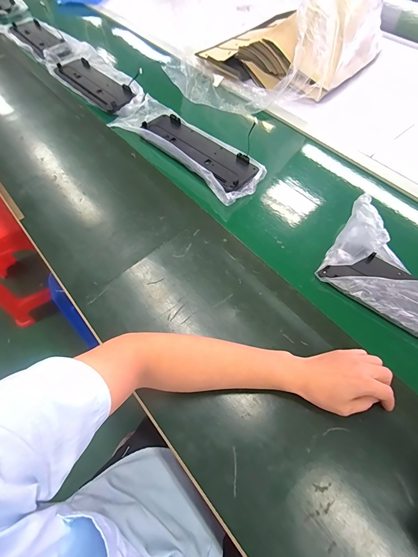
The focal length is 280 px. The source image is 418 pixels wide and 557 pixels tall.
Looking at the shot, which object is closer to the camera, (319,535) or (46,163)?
(319,535)

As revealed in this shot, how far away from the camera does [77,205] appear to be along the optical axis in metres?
0.66

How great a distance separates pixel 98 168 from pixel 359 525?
0.85m

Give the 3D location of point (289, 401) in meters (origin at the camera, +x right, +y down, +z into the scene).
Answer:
(0.128, 0.194, 0.449)

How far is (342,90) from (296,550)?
111.4 cm

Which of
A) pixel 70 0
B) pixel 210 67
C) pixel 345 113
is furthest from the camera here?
pixel 70 0

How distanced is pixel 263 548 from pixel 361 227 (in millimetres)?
520

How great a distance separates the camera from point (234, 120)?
1.24 m

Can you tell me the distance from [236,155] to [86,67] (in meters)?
0.67

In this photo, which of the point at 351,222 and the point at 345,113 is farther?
the point at 345,113

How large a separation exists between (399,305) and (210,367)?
36.3cm

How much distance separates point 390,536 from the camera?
365mm

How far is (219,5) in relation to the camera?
0.96 metres

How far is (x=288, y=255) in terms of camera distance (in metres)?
0.60

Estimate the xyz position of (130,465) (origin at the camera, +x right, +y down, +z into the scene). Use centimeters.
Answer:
(-13.7, 32.6, 49.5)

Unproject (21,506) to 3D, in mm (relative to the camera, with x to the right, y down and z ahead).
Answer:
(-141, 172, 214)

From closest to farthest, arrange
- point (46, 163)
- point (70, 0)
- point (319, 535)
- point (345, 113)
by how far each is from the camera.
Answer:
1. point (319, 535)
2. point (46, 163)
3. point (345, 113)
4. point (70, 0)

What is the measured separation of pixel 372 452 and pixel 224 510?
22.8cm

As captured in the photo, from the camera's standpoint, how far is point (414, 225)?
625mm

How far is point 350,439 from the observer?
0.42 m

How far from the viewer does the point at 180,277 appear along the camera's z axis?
0.57m

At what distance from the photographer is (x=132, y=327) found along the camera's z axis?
20.23 inches

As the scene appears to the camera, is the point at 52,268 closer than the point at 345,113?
Yes
